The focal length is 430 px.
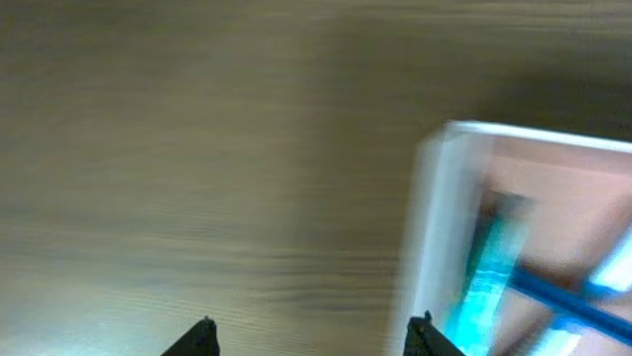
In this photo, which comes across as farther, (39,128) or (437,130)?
(39,128)

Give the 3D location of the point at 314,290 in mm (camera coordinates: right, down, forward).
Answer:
(-1, 67, 250)

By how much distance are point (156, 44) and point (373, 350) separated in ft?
0.74

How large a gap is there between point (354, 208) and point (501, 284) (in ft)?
0.30

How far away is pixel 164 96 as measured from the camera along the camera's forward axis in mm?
264

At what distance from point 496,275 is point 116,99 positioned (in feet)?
0.82

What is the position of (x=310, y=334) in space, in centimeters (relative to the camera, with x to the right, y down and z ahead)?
(-0.3, 9.3, 25.0)

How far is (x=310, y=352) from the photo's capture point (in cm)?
25.0

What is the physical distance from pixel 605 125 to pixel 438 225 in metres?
0.10

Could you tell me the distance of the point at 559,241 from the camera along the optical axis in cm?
23.1

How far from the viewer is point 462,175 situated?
0.24 metres

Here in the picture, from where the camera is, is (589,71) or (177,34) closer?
(589,71)

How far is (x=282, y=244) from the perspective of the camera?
25.2 cm

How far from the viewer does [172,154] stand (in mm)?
263

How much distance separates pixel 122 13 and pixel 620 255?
12.70 inches

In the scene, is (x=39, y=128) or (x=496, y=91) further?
(x=39, y=128)

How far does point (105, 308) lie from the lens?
0.27 meters

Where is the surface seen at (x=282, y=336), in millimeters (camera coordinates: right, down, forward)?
(-20, 95, 252)

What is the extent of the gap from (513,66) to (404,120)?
6.6 cm

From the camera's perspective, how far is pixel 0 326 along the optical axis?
27.9 centimetres

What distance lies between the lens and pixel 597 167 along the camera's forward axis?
8.97 inches
